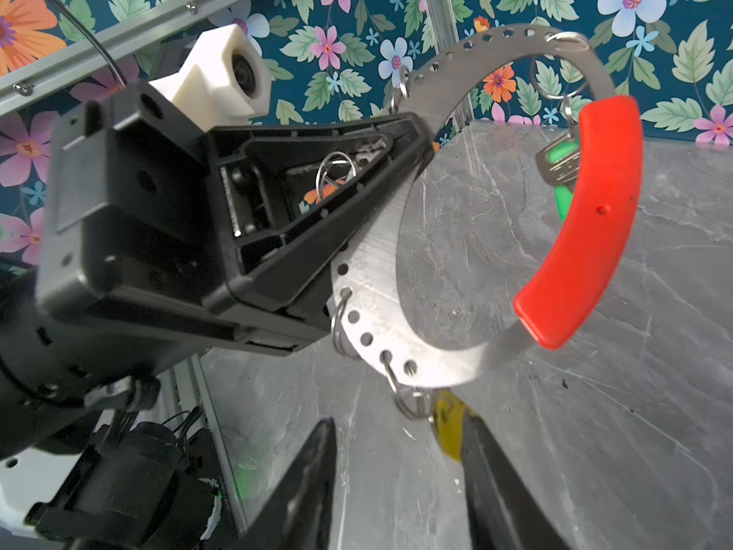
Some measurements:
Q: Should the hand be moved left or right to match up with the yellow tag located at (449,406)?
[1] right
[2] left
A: [1] right
